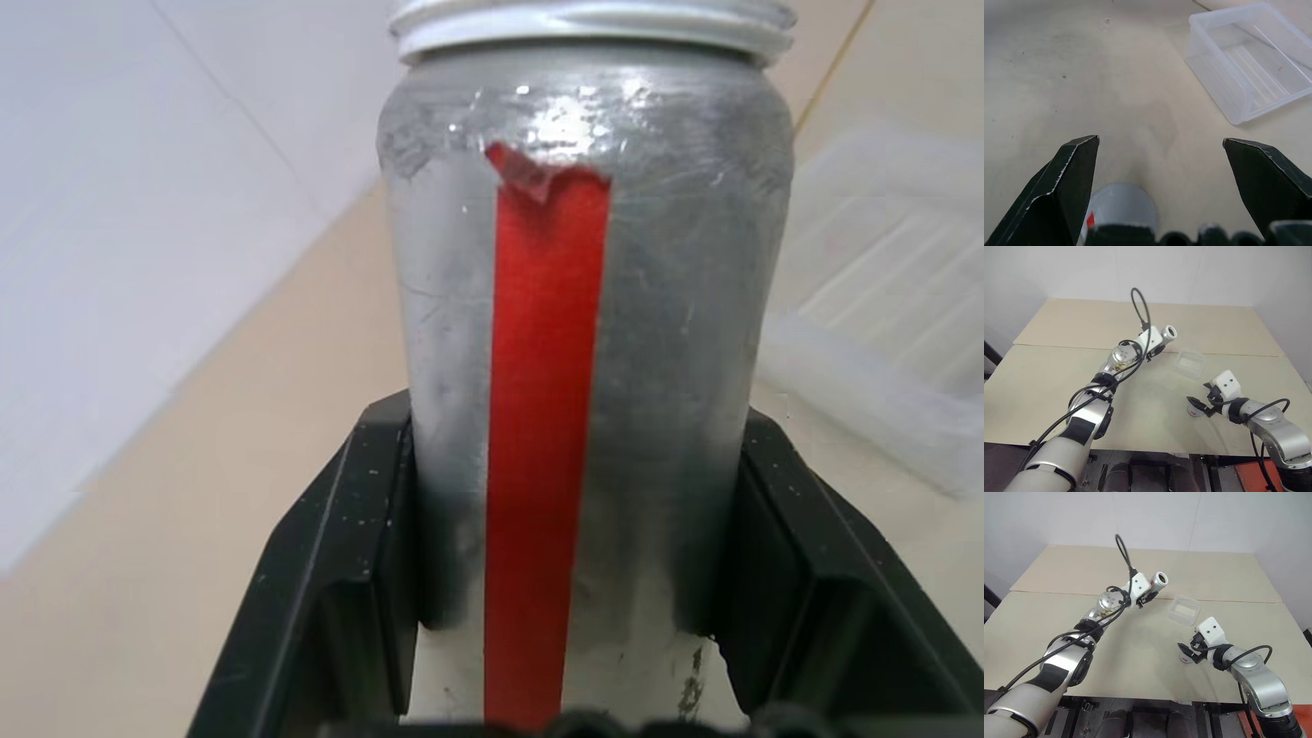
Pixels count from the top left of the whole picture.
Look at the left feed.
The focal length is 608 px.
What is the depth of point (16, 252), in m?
0.402
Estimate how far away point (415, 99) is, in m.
0.060
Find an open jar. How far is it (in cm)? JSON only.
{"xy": [583, 309], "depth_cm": 5.6}
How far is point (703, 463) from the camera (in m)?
0.063
